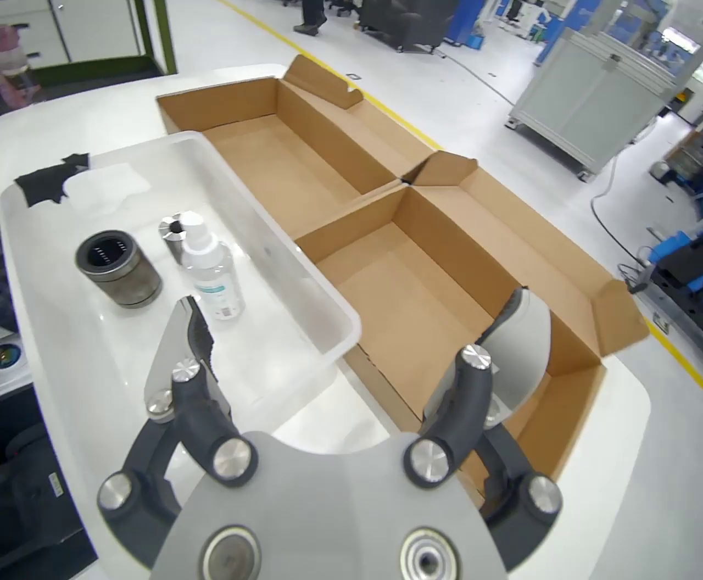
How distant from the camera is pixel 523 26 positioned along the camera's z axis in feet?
13.60

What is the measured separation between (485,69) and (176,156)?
13.986 ft

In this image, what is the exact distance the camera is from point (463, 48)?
345.4 cm

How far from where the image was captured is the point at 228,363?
10.56 inches

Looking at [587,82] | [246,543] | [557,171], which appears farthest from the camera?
[557,171]

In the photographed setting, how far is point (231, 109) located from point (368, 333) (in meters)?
0.44

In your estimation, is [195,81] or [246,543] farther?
[195,81]

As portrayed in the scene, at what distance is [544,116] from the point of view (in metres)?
1.99

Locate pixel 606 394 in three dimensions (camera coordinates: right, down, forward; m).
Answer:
(0.371, 0.162, 0.328)

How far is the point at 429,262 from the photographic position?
15.07 inches

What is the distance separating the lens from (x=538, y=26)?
13.226ft

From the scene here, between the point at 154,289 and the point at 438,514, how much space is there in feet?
1.05

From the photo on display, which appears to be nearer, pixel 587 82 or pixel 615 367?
pixel 615 367

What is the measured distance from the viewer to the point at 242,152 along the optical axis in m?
0.43

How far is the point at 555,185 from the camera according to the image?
189.2 centimetres

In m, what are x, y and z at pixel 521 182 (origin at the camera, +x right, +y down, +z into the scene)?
(1.304, -0.675, 1.807)

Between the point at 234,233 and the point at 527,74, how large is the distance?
5.02 m
